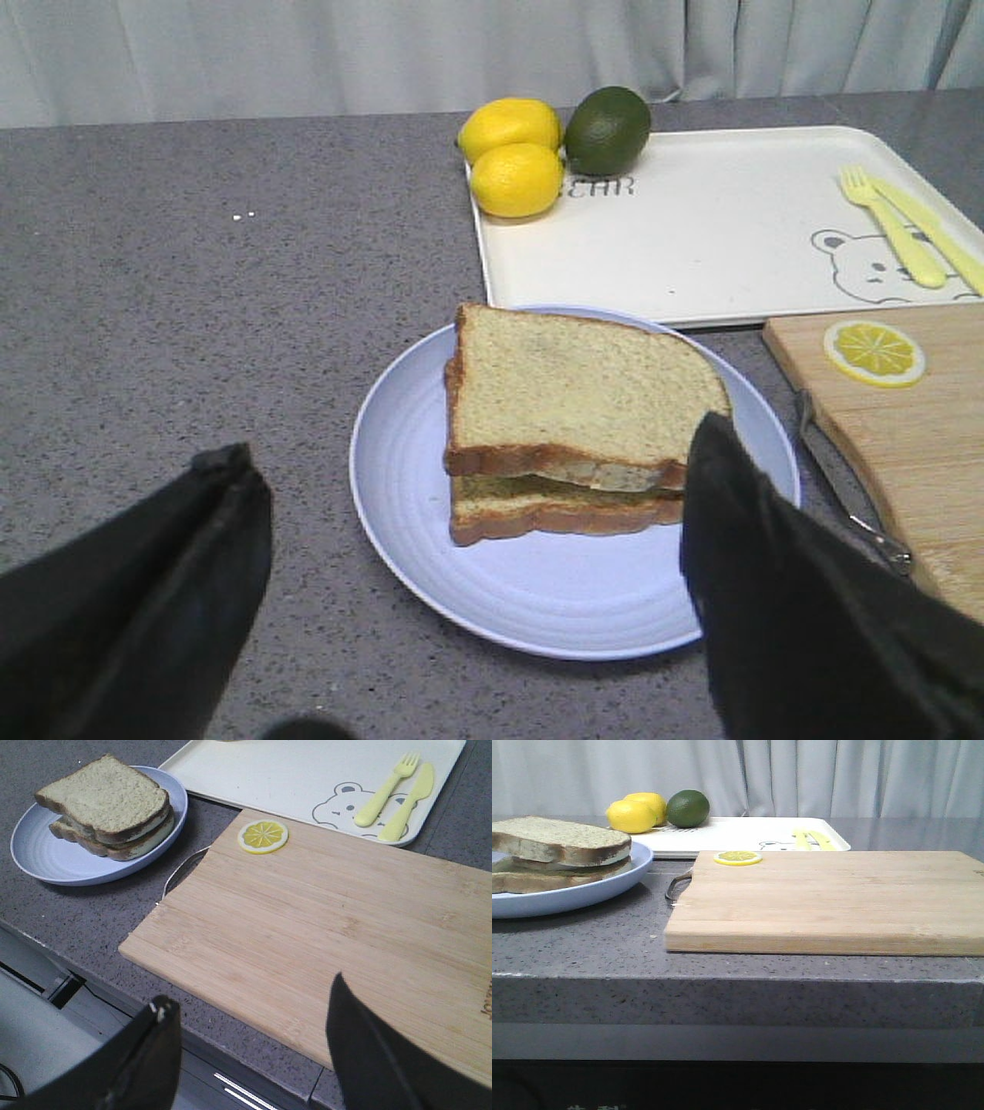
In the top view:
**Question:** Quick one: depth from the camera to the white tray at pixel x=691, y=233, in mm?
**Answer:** It's 588 millimeters away.

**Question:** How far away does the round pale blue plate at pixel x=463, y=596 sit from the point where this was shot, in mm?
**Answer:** Approximately 342 millimeters.

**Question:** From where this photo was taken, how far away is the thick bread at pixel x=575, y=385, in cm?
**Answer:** Looks like 37.9 centimeters.

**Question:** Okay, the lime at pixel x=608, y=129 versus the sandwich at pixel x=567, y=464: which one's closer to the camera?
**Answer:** I'd say the sandwich.

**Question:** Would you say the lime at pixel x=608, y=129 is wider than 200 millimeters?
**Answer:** no

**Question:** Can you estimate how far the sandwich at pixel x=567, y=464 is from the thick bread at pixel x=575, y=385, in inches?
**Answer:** 1.9 inches or so.

